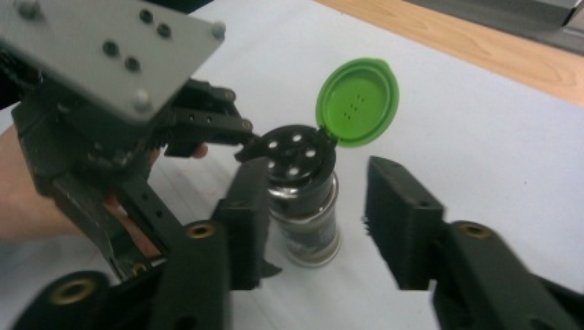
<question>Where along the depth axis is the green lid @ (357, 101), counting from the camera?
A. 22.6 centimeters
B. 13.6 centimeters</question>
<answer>B.</answer>
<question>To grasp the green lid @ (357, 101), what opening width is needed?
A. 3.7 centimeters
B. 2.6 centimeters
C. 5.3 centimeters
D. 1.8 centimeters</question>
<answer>A.</answer>
